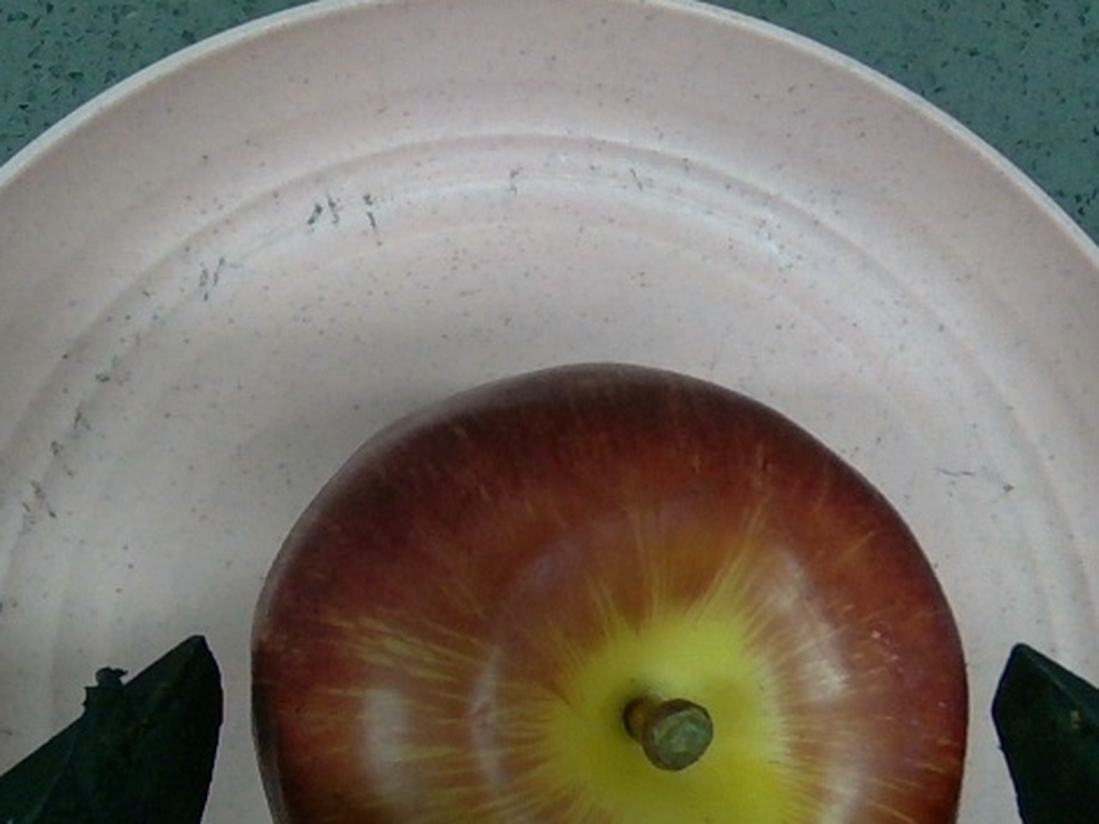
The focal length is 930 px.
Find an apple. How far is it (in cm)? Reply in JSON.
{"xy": [611, 662], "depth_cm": 8.1}
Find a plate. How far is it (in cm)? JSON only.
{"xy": [383, 201], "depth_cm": 15.9}
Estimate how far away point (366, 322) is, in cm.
15.8
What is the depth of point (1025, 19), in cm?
20.4
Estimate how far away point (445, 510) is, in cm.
8.3
